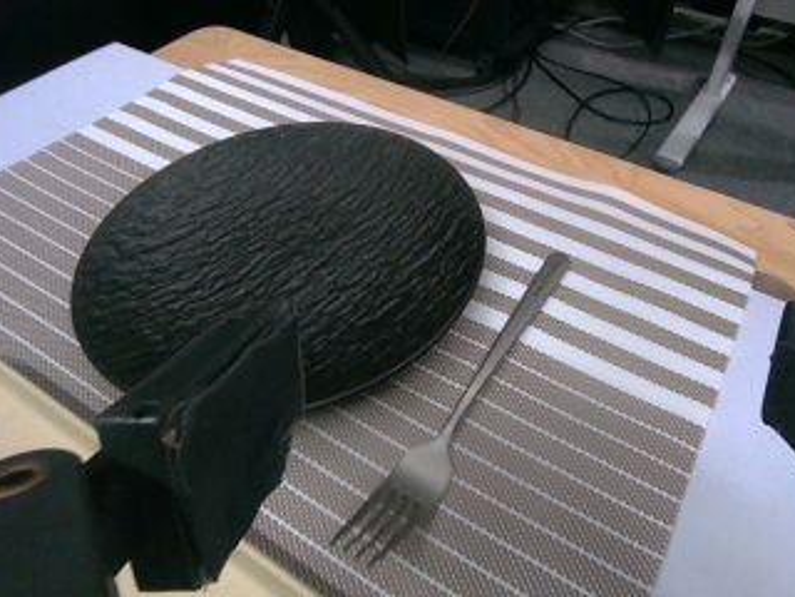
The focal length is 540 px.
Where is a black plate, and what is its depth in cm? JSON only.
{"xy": [316, 217], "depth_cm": 31.5}
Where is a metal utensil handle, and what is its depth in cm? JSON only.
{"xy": [555, 267], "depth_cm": 30.0}
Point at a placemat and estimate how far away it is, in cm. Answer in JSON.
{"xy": [577, 446], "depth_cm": 23.9}
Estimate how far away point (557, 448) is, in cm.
23.8
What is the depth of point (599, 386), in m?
0.257
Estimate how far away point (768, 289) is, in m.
0.314
